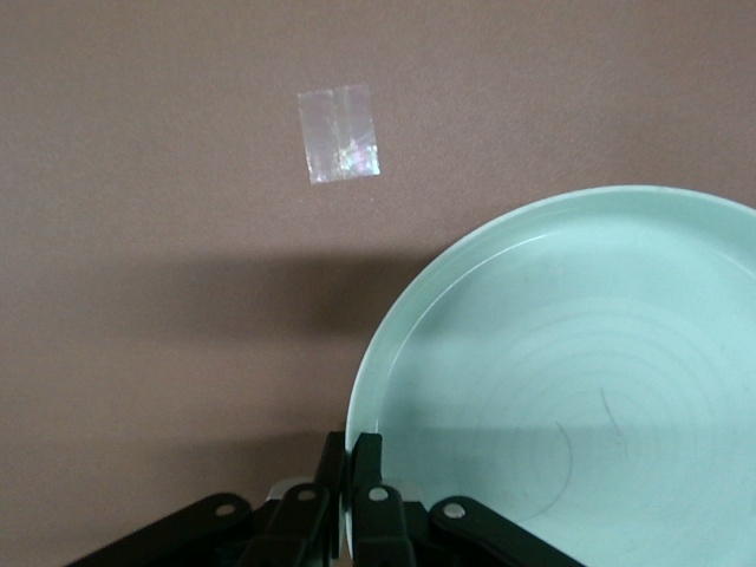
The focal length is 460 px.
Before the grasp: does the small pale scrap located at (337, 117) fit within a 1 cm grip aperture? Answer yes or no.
no
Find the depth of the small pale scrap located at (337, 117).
15.0 cm
